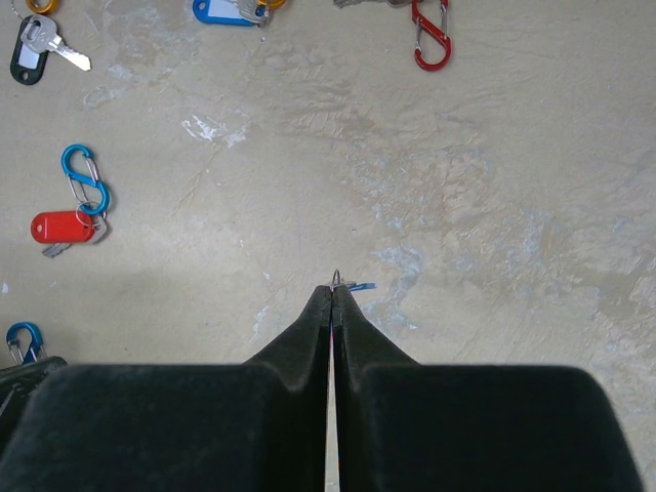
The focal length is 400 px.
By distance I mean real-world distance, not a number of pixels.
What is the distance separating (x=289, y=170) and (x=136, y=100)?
4.65 inches

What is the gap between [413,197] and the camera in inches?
10.06

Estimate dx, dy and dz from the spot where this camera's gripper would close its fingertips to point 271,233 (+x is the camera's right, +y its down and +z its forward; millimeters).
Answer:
(-41, -28, 116)

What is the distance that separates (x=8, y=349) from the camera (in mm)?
283

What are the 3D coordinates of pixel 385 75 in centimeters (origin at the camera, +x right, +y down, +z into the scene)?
(3.3, -11.3, 25.7)

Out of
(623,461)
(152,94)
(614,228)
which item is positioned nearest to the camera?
(623,461)

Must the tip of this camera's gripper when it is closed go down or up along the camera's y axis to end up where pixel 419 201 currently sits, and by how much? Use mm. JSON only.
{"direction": "up", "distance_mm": 47}

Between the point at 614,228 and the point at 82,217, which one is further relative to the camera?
the point at 82,217

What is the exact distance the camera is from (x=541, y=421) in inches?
1.24

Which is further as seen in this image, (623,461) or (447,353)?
(447,353)

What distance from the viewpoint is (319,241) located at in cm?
26.2

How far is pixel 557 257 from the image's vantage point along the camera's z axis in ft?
0.81

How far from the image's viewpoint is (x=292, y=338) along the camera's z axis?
0.307 ft

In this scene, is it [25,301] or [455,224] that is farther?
[25,301]

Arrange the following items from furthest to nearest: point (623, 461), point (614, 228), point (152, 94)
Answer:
point (152, 94), point (614, 228), point (623, 461)

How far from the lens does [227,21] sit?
26.4cm

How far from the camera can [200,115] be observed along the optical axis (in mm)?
269

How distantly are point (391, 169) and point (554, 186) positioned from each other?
3.97 inches

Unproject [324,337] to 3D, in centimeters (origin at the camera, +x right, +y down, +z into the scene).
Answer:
(-0.2, 2.0, 9.5)

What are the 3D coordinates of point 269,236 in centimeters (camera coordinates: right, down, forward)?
(-4.3, -1.0, 26.5)

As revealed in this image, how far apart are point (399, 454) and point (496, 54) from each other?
277mm

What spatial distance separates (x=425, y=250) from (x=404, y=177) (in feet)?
0.16

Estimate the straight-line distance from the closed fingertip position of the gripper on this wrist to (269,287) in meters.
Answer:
0.12

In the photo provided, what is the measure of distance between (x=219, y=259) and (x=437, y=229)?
14.3 cm

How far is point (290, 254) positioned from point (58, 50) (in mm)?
217

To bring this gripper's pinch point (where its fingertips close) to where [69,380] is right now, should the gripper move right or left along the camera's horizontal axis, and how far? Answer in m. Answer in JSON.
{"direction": "left", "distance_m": 0.022}

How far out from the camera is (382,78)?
0.843 ft
